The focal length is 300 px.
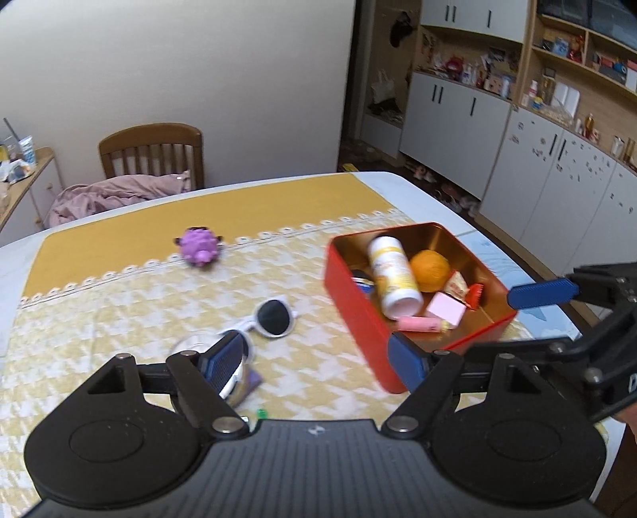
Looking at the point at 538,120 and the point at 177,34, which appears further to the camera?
the point at 538,120

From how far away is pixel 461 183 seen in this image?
2.095m

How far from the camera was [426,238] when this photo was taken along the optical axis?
1.372 ft

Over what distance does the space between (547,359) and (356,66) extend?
3305 mm

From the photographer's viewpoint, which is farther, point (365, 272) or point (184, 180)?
point (184, 180)

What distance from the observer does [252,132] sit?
1156 millimetres

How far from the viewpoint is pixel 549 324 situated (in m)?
0.351

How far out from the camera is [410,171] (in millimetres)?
2627

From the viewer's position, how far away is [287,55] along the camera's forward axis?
99.6 centimetres

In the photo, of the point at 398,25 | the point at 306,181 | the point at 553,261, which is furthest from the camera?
the point at 398,25

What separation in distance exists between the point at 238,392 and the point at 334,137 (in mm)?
1349

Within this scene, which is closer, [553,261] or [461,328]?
[461,328]

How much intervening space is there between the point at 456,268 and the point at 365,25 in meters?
3.089

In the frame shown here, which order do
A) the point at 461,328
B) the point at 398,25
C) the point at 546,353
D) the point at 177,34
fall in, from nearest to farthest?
the point at 546,353 → the point at 461,328 → the point at 177,34 → the point at 398,25

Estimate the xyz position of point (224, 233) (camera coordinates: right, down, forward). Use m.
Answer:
(-0.141, -0.050, 0.445)

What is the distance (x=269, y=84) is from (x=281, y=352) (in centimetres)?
112.9

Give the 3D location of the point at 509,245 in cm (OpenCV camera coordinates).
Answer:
(140.2, -14.7, 183.0)

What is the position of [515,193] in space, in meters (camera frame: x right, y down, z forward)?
(1.382, -0.500, 1.676)

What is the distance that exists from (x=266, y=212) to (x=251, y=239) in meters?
0.081

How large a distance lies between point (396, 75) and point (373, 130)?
670mm

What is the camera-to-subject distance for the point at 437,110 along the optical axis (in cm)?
204.4

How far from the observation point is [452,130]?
78.56 inches

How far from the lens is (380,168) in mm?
2617
